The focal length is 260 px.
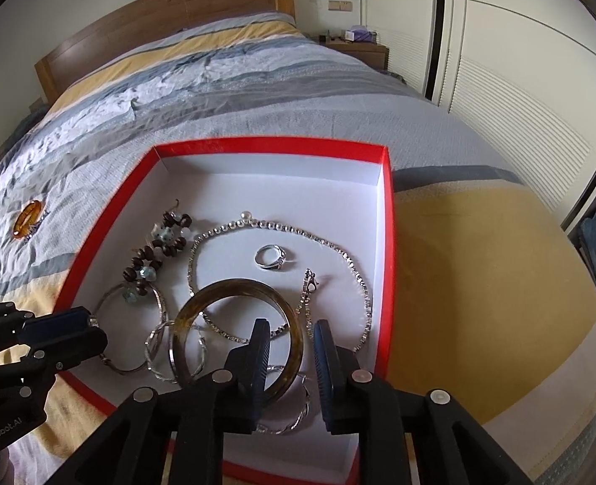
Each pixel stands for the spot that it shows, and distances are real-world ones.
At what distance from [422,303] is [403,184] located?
0.10 meters

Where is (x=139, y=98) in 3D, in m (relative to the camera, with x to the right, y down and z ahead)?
(-0.391, -0.372, 0.489)

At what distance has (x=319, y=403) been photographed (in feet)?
0.37

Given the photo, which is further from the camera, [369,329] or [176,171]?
[176,171]

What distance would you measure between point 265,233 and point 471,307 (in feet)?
0.48

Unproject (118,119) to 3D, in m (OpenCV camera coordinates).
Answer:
(-0.377, -0.269, 0.407)

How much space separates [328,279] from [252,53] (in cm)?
83.2

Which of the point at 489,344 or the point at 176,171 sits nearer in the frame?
the point at 489,344

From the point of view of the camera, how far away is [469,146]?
250 mm

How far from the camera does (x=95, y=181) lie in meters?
0.25

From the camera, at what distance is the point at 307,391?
117mm

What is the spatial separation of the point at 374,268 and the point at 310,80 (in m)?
0.38

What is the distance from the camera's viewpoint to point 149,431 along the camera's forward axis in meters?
0.05

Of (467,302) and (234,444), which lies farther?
(467,302)

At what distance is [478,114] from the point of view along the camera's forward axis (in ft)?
2.61

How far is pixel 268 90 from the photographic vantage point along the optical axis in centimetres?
36.0

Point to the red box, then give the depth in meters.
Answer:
(386, 235), 0.138 meters

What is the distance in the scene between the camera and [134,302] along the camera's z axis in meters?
0.15
